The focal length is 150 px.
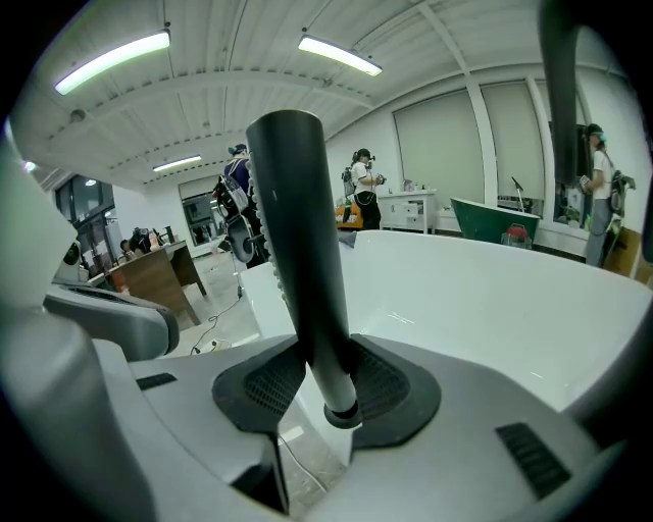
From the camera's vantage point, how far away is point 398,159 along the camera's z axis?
271.6 cm

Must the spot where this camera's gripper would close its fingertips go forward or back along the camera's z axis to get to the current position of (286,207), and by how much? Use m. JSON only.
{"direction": "back", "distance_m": 0.049}

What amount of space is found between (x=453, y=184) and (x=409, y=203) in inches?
36.91

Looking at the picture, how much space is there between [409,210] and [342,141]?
2940 mm

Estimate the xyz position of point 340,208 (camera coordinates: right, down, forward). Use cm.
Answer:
(30.4, -142.5, 423.7)

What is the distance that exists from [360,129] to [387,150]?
960 millimetres

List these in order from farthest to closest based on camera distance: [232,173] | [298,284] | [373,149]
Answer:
[373,149] > [232,173] > [298,284]

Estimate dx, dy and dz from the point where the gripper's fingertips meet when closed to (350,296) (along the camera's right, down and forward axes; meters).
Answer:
(0.115, 0.141, 0.674)

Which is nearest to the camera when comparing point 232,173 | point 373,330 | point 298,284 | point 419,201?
point 298,284

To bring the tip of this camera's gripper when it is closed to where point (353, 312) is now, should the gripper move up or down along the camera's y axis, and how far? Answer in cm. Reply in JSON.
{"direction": "down", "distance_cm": 22.9}

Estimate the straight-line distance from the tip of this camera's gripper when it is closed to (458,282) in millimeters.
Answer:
690

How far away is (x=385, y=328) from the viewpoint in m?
0.744

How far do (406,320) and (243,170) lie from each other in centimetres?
175.4

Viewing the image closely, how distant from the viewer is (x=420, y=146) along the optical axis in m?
2.281

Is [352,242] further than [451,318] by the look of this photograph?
Yes

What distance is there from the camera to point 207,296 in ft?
5.542

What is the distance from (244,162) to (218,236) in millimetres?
3928

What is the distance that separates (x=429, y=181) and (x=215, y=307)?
3.849 m

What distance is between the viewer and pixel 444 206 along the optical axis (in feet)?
7.808

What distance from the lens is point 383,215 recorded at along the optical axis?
2898mm

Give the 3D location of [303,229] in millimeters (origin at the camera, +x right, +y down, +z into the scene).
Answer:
(-10, -12, 60)

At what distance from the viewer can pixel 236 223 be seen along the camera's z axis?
4.342ft

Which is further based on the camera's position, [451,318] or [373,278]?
[373,278]

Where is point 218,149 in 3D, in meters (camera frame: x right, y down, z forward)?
(-2.720, -2.694, 2.827)

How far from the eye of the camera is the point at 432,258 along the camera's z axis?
0.611 meters

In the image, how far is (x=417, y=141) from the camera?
2284 mm

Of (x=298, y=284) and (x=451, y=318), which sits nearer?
(x=298, y=284)
